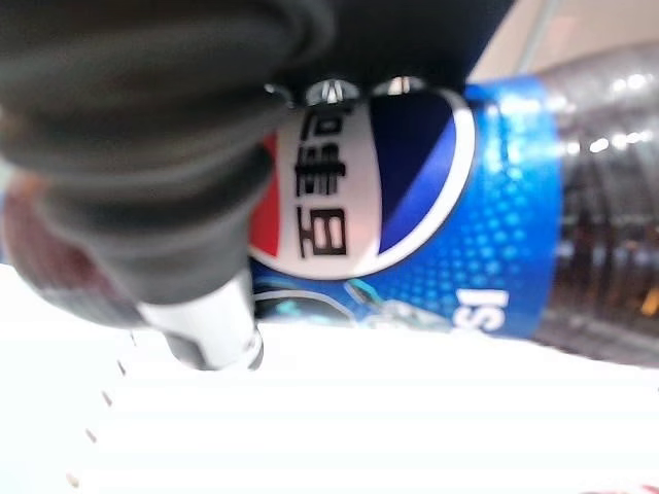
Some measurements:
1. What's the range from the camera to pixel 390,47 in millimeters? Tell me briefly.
68 millimetres.
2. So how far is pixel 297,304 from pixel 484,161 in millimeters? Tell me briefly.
52 millimetres or so.
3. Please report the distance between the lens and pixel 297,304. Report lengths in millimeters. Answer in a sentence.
It's roughly 82 millimetres from the lens.
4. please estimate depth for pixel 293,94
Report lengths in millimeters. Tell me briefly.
Somewhere near 81 millimetres.
